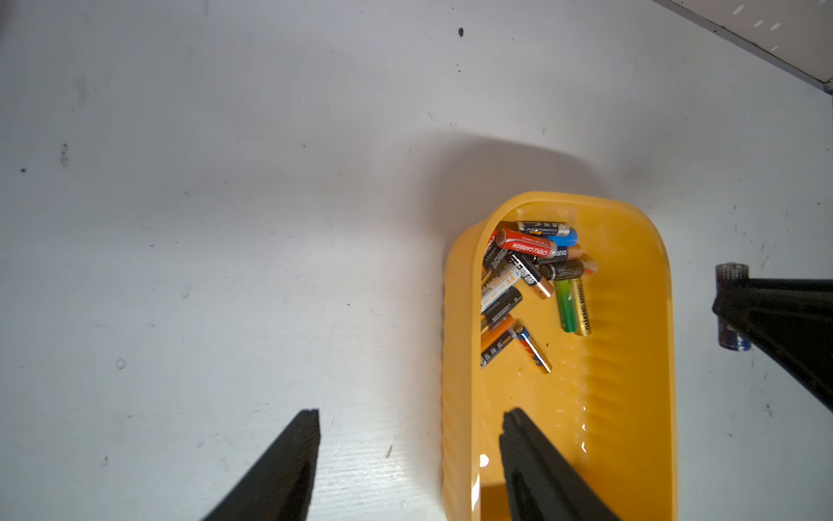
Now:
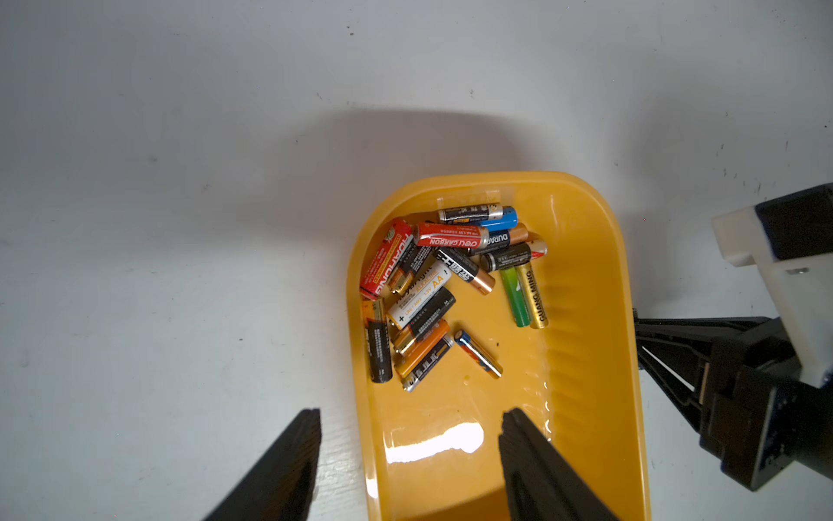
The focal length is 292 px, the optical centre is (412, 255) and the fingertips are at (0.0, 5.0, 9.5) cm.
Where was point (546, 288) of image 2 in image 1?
[592, 302]
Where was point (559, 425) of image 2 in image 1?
[592, 424]
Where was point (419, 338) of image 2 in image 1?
[491, 326]
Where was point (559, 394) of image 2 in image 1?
[594, 396]
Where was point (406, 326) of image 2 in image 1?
[482, 313]
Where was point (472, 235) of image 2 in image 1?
[545, 245]
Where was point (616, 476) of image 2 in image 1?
[647, 474]
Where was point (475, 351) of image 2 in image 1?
[531, 346]
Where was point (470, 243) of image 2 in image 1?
[542, 252]
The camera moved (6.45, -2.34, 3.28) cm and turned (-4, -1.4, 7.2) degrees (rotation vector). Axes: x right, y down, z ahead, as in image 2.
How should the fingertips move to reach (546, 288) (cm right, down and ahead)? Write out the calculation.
In image 1: (592, 302)
Lens distortion: small
Without the rotation = (592, 302) rotated by (4, 1.4, -7.2) degrees = (604, 258)
Disparity in x = 604 - 546 = 58 px
Pixels from centre = 604 - 412 = 192 px
Depth = (focal length * move right - pixels from centre * move ahead) / disparity = (292 * 6.45 - 192 * 3.28) / 58 = (1883.4 - 629.76) / 58 = 1253.64 / 58 = 21.6 cm
Right of the camera = (x - centre x) * depth / focal length = (546 - 412) * 21.6 / 292 = 9.9 cm
Down from the camera = (y - centre y) * depth / focal length = (288 - 255) * 21.6 / 292 = 2.4 cm
From the fingertips = (right, down, depth) - fingertips = (9.9, 2.4, 21.6) - (0.0, 5.0, 9.5) = (9.9, -2.6, 12.1) cm
Between the fingers? no
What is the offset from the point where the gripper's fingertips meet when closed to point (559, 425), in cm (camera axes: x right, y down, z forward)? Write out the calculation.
In image 1: (592, 424)
Lens distortion: small
Without the rotation = (592, 424) rotated by (4, 1.4, -7.2) degrees = (614, 377)
Disparity in x = 614 - 559 = 55 px
Pixels from centre = 614 - 412 = 202 px
Depth = (focal length * move right - pixels from centre * move ahead) / disparity = (292 * 6.45 - 202 * 3.28) / 55 = (1883.4 - 662.56) / 55 = 1220.84 / 55 = 22.2 cm
Right of the camera ~ 11.2 cm
Down from the camera ~ 12.1 cm
From the fingertips = (right, down, depth) - fingertips = (11.2, 12.1, 22.2) - (0.0, 5.0, 9.5) = (11.2, 7.1, 12.7) cm
Between the fingers? no
